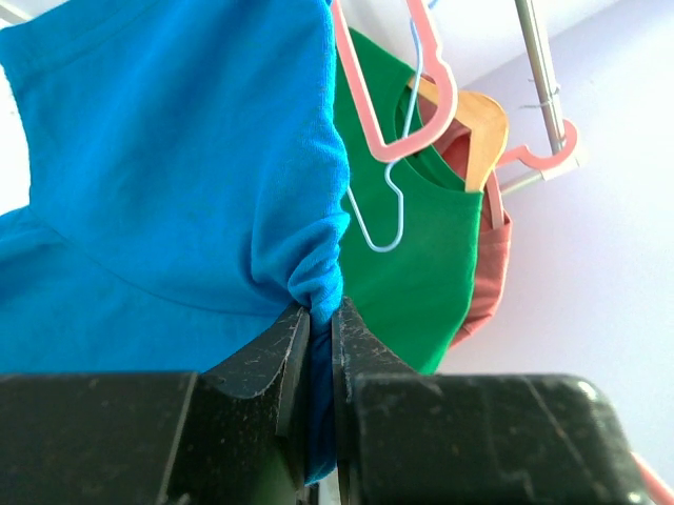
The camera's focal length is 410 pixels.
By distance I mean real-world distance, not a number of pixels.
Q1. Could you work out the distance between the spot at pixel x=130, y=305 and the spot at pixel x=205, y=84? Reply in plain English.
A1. Around 9.2 cm.

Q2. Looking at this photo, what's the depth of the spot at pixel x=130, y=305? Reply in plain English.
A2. I'd say 16.7 cm.

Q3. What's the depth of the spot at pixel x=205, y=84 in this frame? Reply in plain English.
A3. About 15.2 cm.

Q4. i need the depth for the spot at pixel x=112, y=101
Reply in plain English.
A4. Somewhere near 16.7 cm.

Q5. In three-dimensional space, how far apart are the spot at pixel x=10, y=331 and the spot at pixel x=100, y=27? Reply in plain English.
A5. About 13.5 cm.

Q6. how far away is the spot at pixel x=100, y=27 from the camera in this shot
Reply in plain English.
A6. I'd estimate 16.9 cm.

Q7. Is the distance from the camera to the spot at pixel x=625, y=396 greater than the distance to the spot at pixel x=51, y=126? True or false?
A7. True

